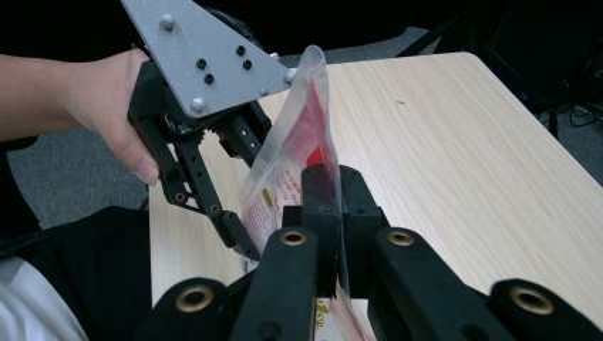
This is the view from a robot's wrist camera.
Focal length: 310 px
Prompt: Compute the depth of point x=46, y=165 in camera coordinates. Use mm.
Response: Around 1060 mm.

Prompt: Quick one: point x=435, y=225 nearer the lens than point x=278, y=242?
Response: No.

Prompt: What's the camera's distance to point x=78, y=205 in mm?
Response: Around 993 mm.

Prompt: Please determine whether point x=427, y=219 is closer to the camera than point x=427, y=321.
Response: No.

Prompt: At what distance from the camera does point x=29, y=317 appear in mm?
Response: Around 290 mm.

